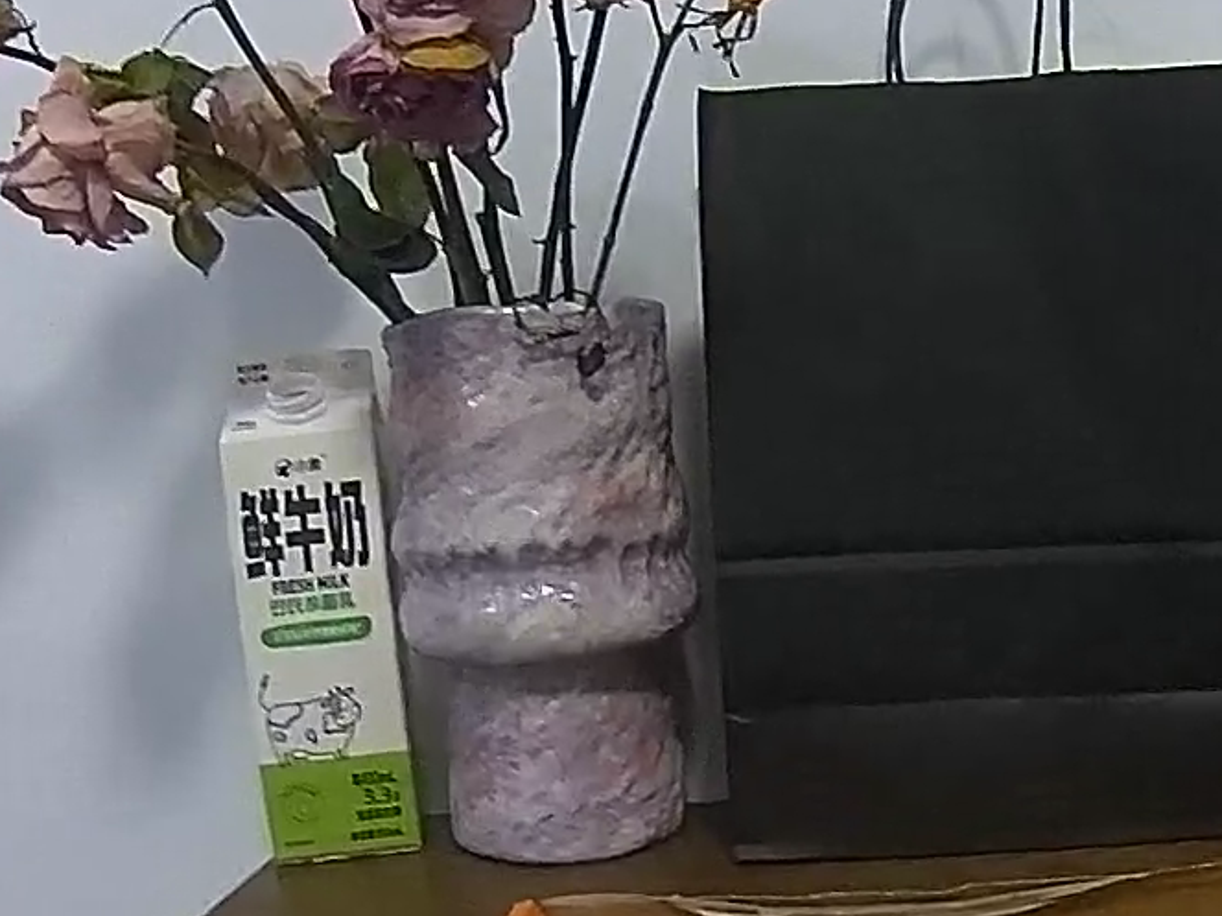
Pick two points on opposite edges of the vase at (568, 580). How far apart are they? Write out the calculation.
True span ≈ 12.8 cm
Endpoints: (397, 593), (691, 572)
Span in pixels = √((691 − 397)² + (593 − 572)²) = 295 px
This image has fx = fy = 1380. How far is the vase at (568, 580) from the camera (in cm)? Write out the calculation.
Depth = focal length × true span ÷ span in pixels = 1380 × 12.8 ÷ 295 = 59.9 cm
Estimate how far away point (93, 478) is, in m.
0.70
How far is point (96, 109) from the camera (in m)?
0.45
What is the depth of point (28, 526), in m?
0.71
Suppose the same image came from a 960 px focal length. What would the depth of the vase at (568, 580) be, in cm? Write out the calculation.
Depth = focal length × true span ÷ span in pixels = 960 × 12.8 ÷ 295 = 41.7 cm
